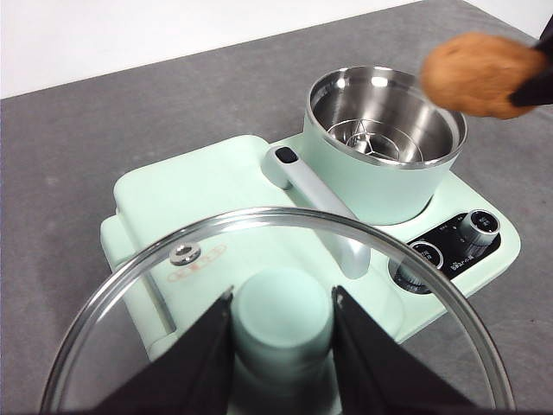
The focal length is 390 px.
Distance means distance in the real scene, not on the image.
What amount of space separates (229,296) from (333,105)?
0.349 m

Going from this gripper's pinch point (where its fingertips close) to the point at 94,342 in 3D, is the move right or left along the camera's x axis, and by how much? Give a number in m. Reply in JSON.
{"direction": "left", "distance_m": 0.073}

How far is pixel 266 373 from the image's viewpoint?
0.346ft

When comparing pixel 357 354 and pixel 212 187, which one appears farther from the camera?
pixel 212 187

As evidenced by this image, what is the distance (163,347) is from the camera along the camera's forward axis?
284 mm

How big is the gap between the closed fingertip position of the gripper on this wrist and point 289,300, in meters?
0.013

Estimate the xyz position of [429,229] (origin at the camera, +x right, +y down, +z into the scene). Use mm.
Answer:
(150, 22, 404)

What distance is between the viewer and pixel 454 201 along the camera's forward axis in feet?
1.421

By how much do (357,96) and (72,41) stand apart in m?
0.425

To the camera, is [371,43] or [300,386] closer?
[300,386]

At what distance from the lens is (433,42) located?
78.8cm

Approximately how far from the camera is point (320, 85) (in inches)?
16.09

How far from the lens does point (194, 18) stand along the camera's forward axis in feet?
2.125

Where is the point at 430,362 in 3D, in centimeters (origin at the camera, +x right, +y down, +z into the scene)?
(13.9, 14.6, 37.2)

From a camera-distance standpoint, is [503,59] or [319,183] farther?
[319,183]

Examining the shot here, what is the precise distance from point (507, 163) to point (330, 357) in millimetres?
563

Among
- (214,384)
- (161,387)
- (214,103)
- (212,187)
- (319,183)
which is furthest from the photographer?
(214,103)

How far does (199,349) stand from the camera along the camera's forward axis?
0.283ft

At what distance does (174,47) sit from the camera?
2.174ft

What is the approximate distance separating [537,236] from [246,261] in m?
0.380

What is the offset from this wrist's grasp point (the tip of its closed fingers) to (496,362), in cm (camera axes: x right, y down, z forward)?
(7.5, 2.6, 1.8)

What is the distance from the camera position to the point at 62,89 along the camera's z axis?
59.4 centimetres

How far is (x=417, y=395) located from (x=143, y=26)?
0.670m

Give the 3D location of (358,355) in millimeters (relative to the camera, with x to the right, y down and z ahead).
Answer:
(16, 32, 86)

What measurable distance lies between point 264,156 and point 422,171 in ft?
0.513

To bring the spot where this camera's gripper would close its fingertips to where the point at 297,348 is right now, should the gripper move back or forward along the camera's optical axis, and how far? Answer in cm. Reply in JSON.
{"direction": "back", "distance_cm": 2.2}

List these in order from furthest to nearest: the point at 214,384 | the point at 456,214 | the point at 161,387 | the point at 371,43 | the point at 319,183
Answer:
the point at 371,43
the point at 456,214
the point at 319,183
the point at 214,384
the point at 161,387
